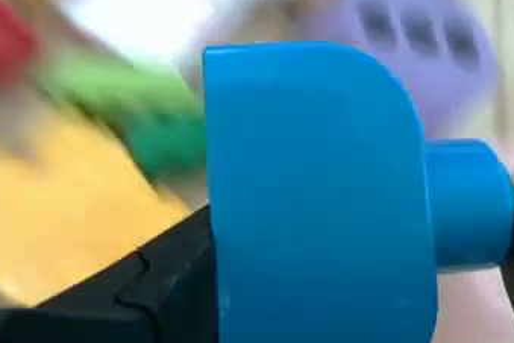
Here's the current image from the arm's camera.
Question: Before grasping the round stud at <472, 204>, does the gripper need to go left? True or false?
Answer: False

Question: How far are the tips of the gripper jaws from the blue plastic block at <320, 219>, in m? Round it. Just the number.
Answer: 0.03

